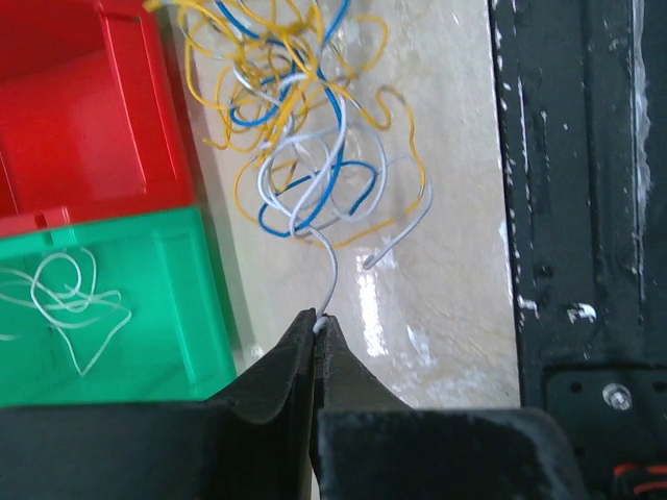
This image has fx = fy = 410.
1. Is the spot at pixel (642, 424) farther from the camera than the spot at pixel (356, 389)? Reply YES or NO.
YES
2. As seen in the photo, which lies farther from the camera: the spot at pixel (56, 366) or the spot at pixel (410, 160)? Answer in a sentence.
Between the spot at pixel (56, 366) and the spot at pixel (410, 160), the more distant from the lens is the spot at pixel (56, 366).
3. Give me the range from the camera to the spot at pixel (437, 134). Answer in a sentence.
Along the camera's viewing axis, the spot at pixel (437, 134) is 22.7 cm out.
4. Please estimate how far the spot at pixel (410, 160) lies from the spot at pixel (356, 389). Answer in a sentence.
The spot at pixel (410, 160) and the spot at pixel (356, 389) sit about 17.6 cm from each other.
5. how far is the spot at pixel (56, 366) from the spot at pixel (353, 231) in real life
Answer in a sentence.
The distance of the spot at pixel (353, 231) from the spot at pixel (56, 366) is about 26.2 cm.
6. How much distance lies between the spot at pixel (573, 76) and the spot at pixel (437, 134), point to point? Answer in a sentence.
From the spot at pixel (573, 76) to the spot at pixel (437, 134) it is 7.2 cm.
